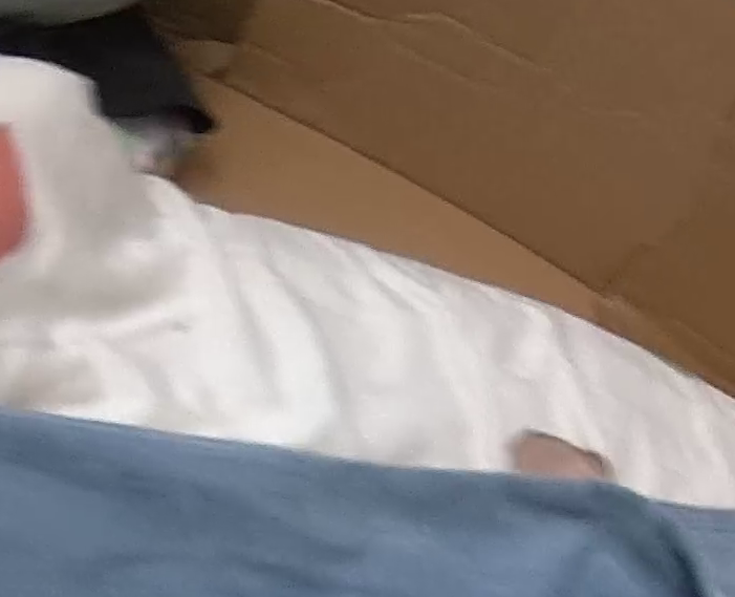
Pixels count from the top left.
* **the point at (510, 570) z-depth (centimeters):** 29
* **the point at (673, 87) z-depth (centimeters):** 43
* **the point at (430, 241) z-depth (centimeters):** 48
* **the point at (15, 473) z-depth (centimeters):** 22
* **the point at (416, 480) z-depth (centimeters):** 30
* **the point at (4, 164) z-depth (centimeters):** 27
